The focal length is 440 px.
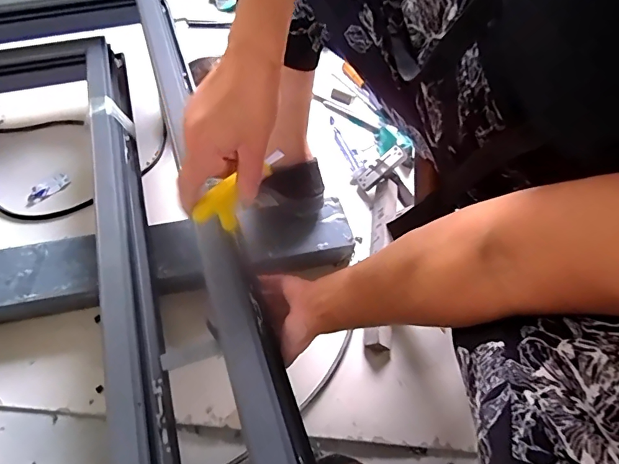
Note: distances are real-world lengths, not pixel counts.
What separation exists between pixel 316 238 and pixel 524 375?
0.483 meters

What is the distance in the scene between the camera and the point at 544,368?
246 mm

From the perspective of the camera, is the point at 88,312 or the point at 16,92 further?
the point at 16,92

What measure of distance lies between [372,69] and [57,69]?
69.7 centimetres

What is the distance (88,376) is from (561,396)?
60.4 cm

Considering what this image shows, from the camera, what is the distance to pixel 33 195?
78.1 cm

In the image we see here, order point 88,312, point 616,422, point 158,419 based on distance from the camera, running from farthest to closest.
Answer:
1. point 88,312
2. point 158,419
3. point 616,422

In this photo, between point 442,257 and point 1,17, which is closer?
point 442,257

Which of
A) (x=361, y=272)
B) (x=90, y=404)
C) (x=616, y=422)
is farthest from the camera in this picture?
(x=90, y=404)

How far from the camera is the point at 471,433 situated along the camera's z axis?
24.20 inches

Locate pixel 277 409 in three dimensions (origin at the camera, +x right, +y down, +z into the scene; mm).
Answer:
(-34, 184, 459)

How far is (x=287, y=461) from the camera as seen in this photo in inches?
16.78

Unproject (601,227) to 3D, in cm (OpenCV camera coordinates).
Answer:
(14.2, -0.2, 23.2)

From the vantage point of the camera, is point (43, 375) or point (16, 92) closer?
point (43, 375)

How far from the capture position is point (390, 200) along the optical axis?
31.31 inches

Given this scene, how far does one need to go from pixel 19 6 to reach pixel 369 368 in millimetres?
909

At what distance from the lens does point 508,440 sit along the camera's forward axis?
0.231 meters

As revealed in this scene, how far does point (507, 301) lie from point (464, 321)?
0.041m

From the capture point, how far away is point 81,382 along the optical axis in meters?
0.612

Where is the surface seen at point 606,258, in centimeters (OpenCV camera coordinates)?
(14.4, 1.3, 23.0)

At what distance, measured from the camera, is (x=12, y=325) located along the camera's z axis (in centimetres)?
64.8

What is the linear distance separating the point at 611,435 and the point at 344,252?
21.67 inches

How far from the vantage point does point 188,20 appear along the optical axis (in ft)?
3.754
